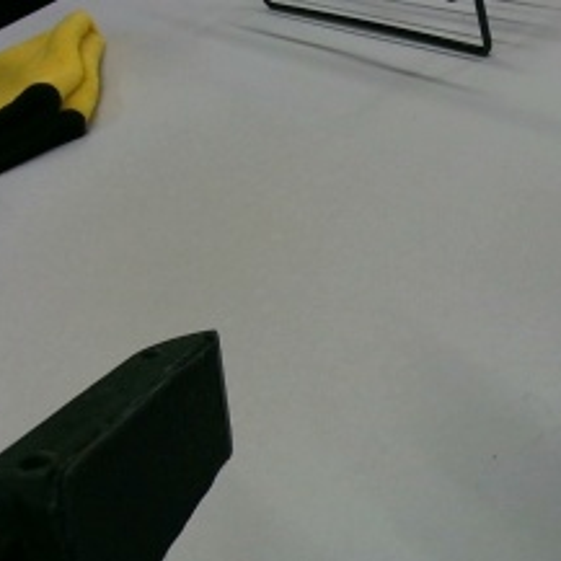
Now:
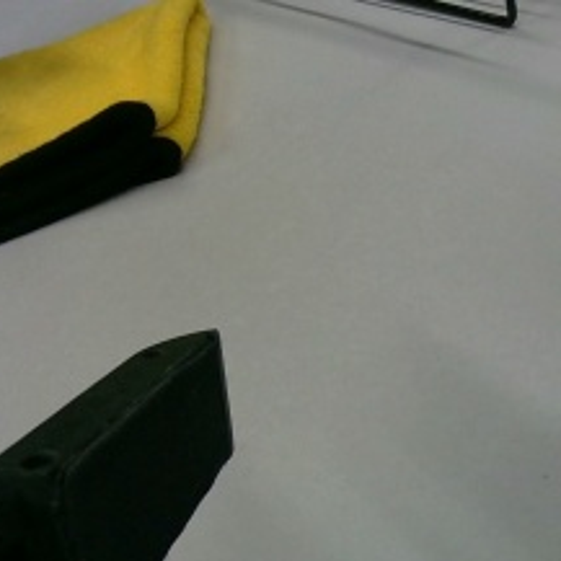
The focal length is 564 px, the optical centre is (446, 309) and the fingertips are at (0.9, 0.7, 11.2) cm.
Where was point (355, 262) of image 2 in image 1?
[335, 268]
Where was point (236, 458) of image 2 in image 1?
[235, 459]
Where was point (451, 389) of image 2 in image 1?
[420, 383]
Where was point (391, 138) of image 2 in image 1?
[373, 157]
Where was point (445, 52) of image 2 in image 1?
[427, 79]
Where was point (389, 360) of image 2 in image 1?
[363, 358]
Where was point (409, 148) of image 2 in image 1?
[389, 166]
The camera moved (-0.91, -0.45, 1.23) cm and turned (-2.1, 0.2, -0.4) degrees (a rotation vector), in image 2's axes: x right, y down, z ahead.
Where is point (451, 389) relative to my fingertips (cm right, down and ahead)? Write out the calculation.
In image 1: (420, 383)
Lens distortion: small
With the camera's turn undone = (420, 383) rotated by (2.1, -0.2, 0.4) degrees = (418, 362)
Parallax in x = 418 - 451 = -33 px
Pixels from centre = 418 - 446 = -28 px
Depth = (focal length × move right - pixels from centre × move ahead) / parallax = (564 × (-0.91) - (-28) × 1.23) / (-33) = (-513.24 - (-34.44)) / (-33) = -478.8 / (-33) = 14.5 cm
Right of the camera = (x - centre x) × depth / focal length = (451 - 446) × 14.5 / 564 = 0.1 cm
Down from the camera = (y - centre y) × depth / focal length = (389 - 309) × 14.5 / 564 = 2.1 cm
Offset = (right, down, depth) - fingertips = (0.1, 2.1, 14.5) - (0.9, 0.7, 11.2) = (-0.8, 1.4, 3.3) cm
Would the fingertips close on that exact spot? no
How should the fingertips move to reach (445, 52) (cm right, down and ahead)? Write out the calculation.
In image 1: (427, 79)
Lens distortion: small
With the camera's turn undone = (427, 79) rotated by (2.1, -0.2, 0.4) degrees = (426, 54)
Parallax in x = 426 - 445 = -19 px
Pixels from centre = 426 - 446 = -20 px
Depth = (focal length × move right - pixels from centre × move ahead) / parallax = (564 × (-0.91) - (-20) × 1.23) / (-19) = (-513.24 - (-24.6)) / (-19) = -488.64 / (-19) = 25.7 cm
Right of the camera = (x - centre x) × depth / focal length = (445 - 446) × 25.7 / 564 = 0.0 cm
Down from the camera = (y - centre y) × depth / focal length = (52 - 309) × 25.7 / 564 = -11.7 cm
Offset = (right, down, depth) - fingertips = (0.0, -11.7, 25.7) - (0.9, 0.7, 11.2) = (-0.9, -12.4, 14.5) cm
Would the fingertips close on that exact spot? no
